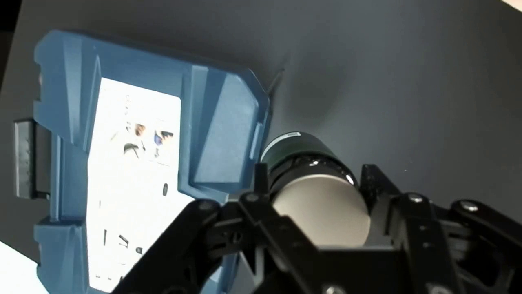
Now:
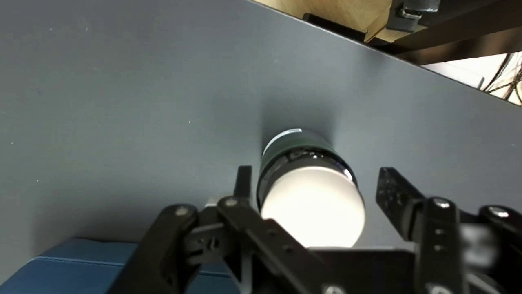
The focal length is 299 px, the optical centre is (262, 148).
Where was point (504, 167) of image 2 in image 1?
[419, 12]
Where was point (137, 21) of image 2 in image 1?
out of view
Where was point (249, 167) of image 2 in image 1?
on the gripper
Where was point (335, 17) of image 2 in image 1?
out of view
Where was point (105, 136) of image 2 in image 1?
out of view
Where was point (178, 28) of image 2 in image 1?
out of view
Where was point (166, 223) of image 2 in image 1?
on the gripper
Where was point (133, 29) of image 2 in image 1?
out of view
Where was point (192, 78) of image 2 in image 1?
out of view
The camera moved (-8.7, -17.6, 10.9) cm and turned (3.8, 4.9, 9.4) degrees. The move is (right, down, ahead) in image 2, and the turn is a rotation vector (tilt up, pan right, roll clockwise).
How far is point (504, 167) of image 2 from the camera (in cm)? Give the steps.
In image 1: (419, 12)
Lens distortion: small
Corrected for the turn = (419, 12) rotated by (-3.8, -4.9, -9.4) degrees = (363, 20)
Parallax in y = 20 - 167 = -147 px
Pixels from centre = 20 - 148 = -128 px
Depth = (focal length · move down - pixels from centre · move ahead) / parallax = (299 · (-17.6) - (-128) · 10.9) / (-147) = (-5262.4 - (-1395.2)) / (-147) = -3867.2 / (-147) = 26.3 cm
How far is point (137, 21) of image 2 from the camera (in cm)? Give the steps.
In image 1: out of view, so can't triangulate
Depth ≈ 25.5 cm
